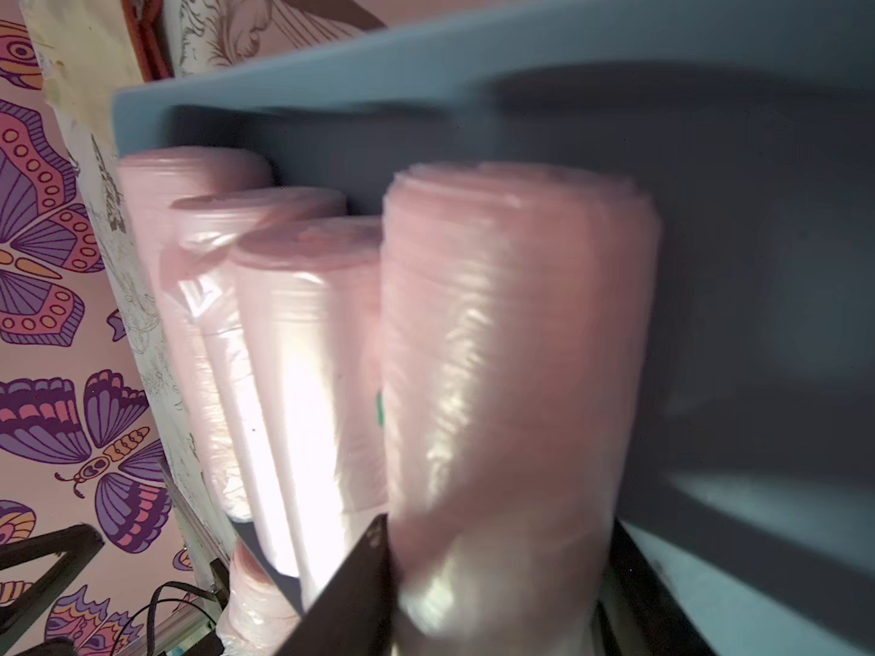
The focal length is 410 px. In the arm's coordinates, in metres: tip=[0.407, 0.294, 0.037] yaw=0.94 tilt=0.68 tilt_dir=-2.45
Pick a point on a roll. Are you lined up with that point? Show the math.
Roll: at (303, 268)
Spot straight below the gripper: (496, 537)
Gap right in the image ~ -0.032 m
Gap up in the image ~ 0.059 m
Image right, in the arm's axes = (cos(yaw), sin(yaw)) = (cos(0.94), sin(0.94)) = (0.590, 0.808)
Image up, in the arm's axes = (-sin(yaw), cos(yaw)) = (-0.808, 0.590)
Move = gap right * image right + gap up * image up = -0.032 * (0.590, 0.808) + 0.059 * (-0.808, 0.590) = (-0.067, 0.009) m
Goal = tip + move = (0.407, 0.294) + (-0.067, 0.009) = (0.340, 0.303) m
Length of the move = sqrt((-0.067)**2 + 0.009**2) = 0.068 m
Lined up (within 0.02 m)? 0.068 >= 0.02, so no
